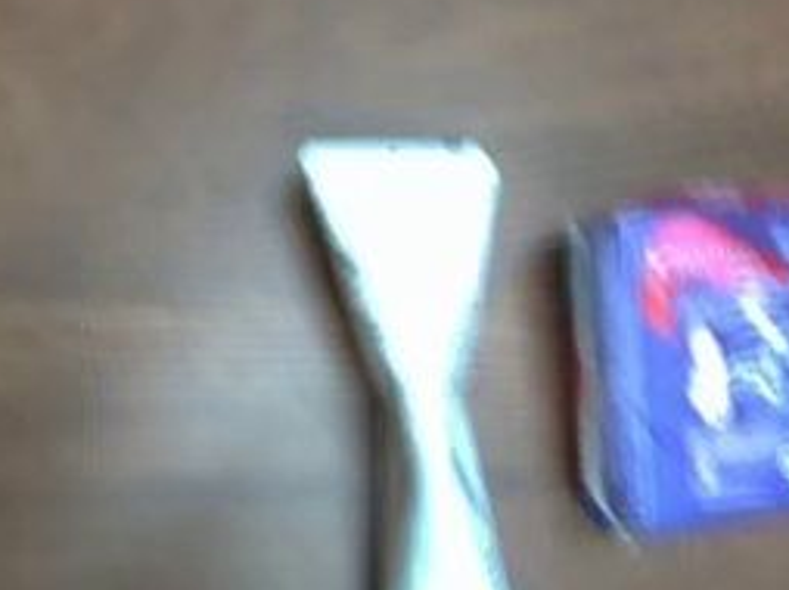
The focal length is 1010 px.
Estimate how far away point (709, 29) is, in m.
0.438
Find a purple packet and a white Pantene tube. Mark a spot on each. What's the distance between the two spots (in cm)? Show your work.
Purple packet: at (747, 293), depth: about 36.6 cm
White Pantene tube: at (408, 194), depth: about 37.7 cm
Offset across the image: about 12.8 cm
Depth offset = 37.7 - 36.6 = 1.1 cm
Total distance = sqrt(offset across the image^2 + depth offset^2) = sqrt(12.8^2 + 1.1^2) = 12.8 cm
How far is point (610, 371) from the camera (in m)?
0.373
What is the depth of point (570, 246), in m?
0.396
